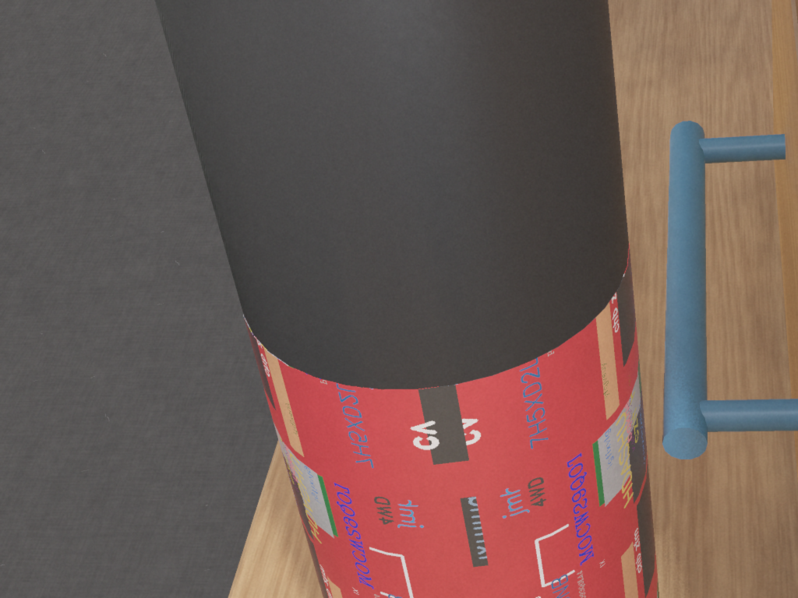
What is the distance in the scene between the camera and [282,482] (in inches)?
20.40

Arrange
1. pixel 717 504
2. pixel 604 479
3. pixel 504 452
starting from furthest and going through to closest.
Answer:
pixel 717 504
pixel 604 479
pixel 504 452

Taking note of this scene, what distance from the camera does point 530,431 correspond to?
31.6 centimetres

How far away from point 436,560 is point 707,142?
195mm

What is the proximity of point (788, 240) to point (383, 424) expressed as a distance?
8.08 inches

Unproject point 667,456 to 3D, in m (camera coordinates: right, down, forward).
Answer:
(0.089, 0.052, 0.498)

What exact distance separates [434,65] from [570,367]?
8.1 centimetres

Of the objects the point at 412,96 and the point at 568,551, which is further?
the point at 568,551

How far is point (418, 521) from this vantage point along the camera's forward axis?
0.329 meters

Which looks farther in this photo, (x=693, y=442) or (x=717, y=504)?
(x=717, y=504)

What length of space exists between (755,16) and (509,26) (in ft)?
1.624

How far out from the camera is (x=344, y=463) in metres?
0.326

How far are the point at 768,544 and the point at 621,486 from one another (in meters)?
0.134

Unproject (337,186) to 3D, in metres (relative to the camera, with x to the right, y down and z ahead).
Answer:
(-0.011, -0.021, 0.277)

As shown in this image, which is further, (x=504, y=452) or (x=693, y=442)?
(x=693, y=442)

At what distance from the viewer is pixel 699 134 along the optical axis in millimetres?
477

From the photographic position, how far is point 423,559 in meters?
0.336

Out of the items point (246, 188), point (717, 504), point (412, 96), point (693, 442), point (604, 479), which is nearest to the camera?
point (412, 96)

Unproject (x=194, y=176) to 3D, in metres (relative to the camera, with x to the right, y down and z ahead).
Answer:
(-0.317, -0.190, 2.336)

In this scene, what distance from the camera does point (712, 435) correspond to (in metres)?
0.502

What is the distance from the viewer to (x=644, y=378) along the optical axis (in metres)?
0.531

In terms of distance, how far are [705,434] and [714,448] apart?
0.130m

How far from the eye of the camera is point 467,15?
0.851 feet
